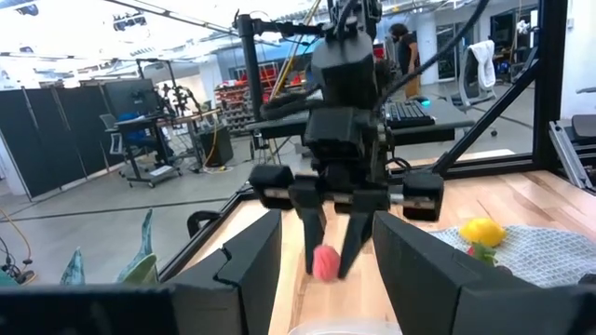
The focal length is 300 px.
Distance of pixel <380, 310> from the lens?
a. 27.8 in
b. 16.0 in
b
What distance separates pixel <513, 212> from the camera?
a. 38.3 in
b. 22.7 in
b
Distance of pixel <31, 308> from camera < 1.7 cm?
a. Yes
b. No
b
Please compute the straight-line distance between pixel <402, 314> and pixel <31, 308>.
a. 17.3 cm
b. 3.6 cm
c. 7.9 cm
c
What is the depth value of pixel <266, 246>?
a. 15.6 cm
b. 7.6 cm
b
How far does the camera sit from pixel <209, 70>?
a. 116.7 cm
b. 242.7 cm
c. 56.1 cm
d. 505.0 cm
d
